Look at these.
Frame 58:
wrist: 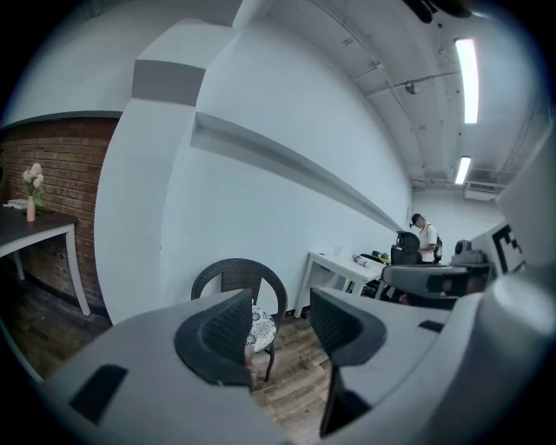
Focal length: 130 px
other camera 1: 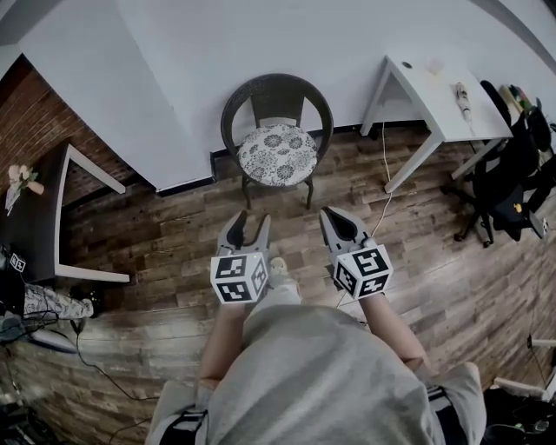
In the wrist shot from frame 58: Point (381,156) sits 1603 millimetres from the camera.
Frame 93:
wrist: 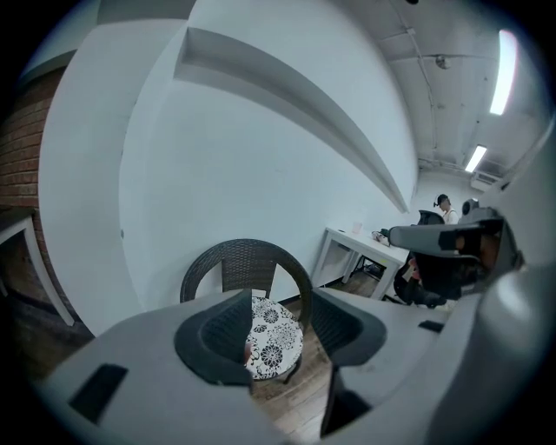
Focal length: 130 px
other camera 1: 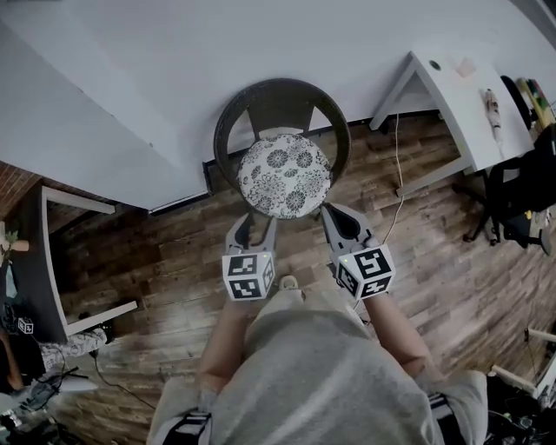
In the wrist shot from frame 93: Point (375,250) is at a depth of 723 millimetres.
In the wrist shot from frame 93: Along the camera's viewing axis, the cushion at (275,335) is 446 millimetres out.
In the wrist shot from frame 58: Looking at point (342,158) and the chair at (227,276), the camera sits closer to the chair at (227,276).
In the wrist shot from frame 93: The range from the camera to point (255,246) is 658 millimetres.
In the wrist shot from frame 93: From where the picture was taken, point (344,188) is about 1001 millimetres away.
